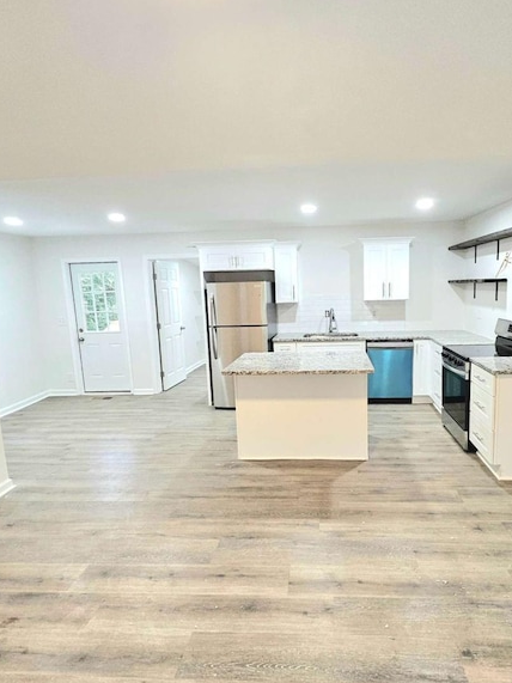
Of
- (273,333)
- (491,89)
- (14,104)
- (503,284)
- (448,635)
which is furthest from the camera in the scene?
(273,333)

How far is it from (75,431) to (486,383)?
4.52m

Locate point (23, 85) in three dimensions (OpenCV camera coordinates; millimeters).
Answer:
(-1188, -1330, 2277)

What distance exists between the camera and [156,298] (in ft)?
21.4

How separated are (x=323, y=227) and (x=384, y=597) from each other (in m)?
4.81

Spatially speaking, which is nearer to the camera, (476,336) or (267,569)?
(267,569)

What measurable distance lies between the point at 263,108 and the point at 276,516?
8.54 ft

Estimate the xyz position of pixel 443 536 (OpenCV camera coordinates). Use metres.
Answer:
(1.19, 1.23, 2.37)

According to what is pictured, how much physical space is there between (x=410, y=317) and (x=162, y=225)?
373cm

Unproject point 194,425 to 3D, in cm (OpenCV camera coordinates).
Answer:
(-71, 102, 495)

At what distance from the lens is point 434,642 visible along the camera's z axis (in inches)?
65.1

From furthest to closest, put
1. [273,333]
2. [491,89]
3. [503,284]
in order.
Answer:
1. [273,333]
2. [503,284]
3. [491,89]

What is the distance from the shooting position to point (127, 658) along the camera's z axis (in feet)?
5.82

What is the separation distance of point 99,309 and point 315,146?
5.02 m

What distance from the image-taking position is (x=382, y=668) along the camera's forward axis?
1573 mm

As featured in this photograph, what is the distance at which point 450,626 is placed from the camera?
1729 mm

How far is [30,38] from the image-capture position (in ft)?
6.62

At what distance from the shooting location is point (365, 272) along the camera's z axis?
5387mm

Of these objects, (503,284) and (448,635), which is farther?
(503,284)

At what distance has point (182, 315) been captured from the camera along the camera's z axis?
7.55m

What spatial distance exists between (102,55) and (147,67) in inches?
8.2

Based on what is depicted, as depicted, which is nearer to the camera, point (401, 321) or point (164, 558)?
point (164, 558)

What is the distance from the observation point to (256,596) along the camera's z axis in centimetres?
205
